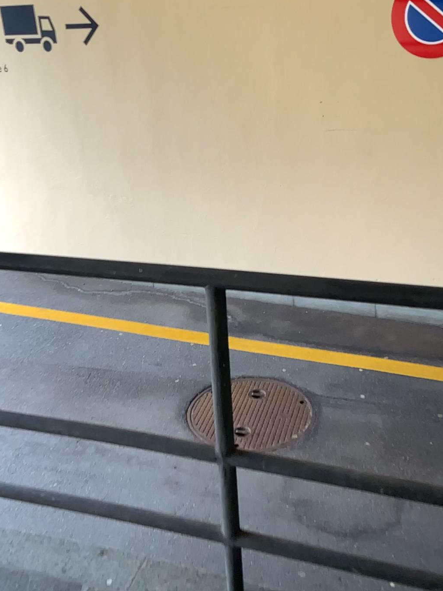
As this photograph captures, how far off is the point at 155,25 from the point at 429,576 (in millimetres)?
4343

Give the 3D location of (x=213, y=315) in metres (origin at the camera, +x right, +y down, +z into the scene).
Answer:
(-0.02, 0.04, 1.37)

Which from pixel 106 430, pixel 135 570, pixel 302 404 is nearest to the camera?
pixel 106 430

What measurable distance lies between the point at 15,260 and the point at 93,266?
221mm

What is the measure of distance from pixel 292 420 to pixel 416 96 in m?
2.16

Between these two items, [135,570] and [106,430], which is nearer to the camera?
[106,430]

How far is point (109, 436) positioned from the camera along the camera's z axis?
1.61 m

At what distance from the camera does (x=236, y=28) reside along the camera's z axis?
15.3 feet

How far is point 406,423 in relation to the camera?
12.8 feet

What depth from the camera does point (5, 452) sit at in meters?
3.72

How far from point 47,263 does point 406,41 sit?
3398 mm

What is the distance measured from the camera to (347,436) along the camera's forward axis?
3.80m

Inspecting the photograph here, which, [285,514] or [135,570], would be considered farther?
[285,514]

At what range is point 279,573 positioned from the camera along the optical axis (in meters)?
2.53

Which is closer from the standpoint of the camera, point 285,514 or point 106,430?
point 106,430

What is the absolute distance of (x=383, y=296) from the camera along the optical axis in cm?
129

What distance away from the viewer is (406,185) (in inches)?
182

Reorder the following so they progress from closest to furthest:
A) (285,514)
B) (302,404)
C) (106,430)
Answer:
(106,430), (285,514), (302,404)

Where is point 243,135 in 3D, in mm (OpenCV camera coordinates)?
(156, -1145, 4974)

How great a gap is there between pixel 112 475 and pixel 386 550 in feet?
4.45

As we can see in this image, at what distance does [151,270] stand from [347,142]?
140 inches

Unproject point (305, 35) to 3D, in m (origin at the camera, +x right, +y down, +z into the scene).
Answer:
(0.54, -1.68, 4.47)

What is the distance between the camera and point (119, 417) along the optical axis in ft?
13.7
